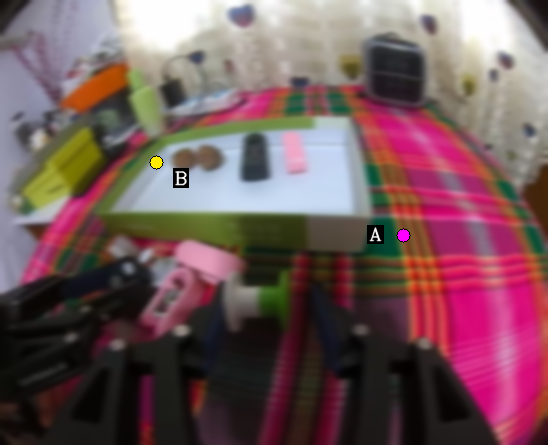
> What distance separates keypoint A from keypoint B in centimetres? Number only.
28.7
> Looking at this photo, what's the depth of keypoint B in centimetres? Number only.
25.5
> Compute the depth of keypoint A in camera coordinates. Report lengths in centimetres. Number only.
14.2
